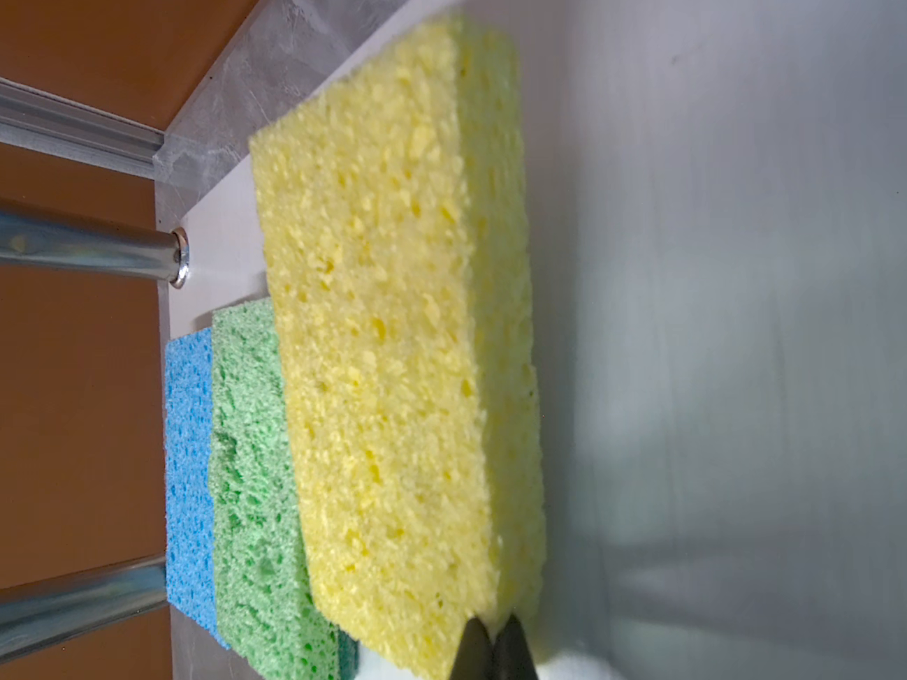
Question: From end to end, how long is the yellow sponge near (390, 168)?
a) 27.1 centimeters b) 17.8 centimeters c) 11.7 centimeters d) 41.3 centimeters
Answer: c

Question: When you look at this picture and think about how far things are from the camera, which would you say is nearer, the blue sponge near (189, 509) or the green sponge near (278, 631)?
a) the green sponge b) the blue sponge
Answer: a

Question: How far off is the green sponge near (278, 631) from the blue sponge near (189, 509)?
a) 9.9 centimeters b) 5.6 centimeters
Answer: a

